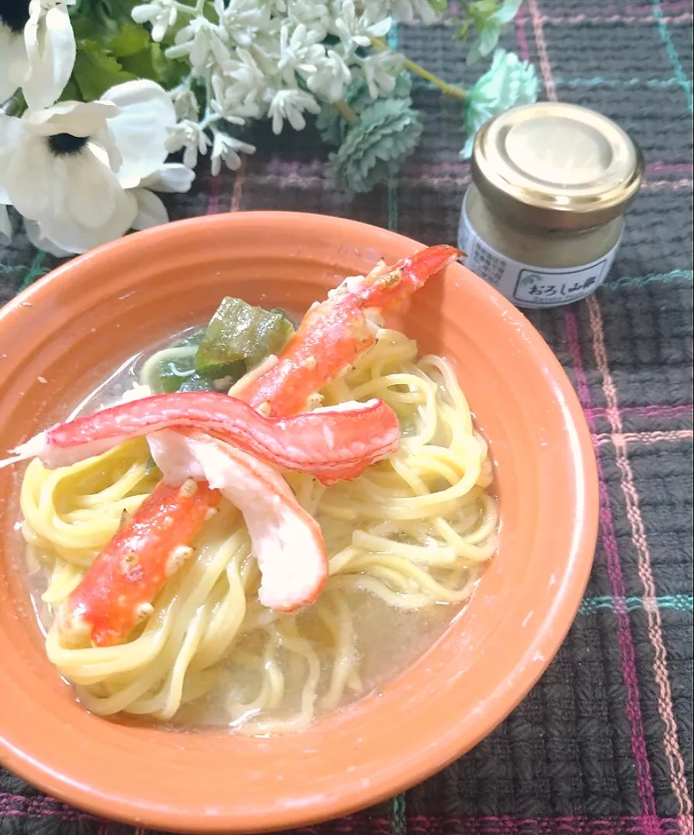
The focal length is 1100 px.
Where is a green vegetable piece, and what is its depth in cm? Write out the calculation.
Location: (241, 338)
Endpoints: (196, 362), (284, 315)
Size in the image = sqrt((284 - 196)^2 + (362 - 315)^2) = 100 px
Actual size: about 2.7 cm
Depth = focal length * actual size / size in the image = 1100 * 2.7 / 100 = 29.7 cm
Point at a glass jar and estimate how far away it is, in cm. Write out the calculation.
Location: (547, 202)
Endpoints: (515, 304), (577, 107)
Size in the image = sqrt((577 - 515)^2 + (304 - 107)^2) = 207 px
Actual size: about 6.1 cm
Depth = focal length * actual size / size in the image = 1100 * 6.1 / 207 = 32.4 cm
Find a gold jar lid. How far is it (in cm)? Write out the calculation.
Location: (557, 165)
Endpoints: (473, 154), (641, 178)
Size in the image = sqrt((641 - 473)^2 + (178 - 154)^2) = 170 px
Actual size: about 4.9 cm
Depth = focal length * actual size / size in the image = 1100 * 4.9 / 170 = 31.7 cm
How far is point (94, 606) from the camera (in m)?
0.26
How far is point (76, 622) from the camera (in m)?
0.26
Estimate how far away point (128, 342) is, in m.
0.31
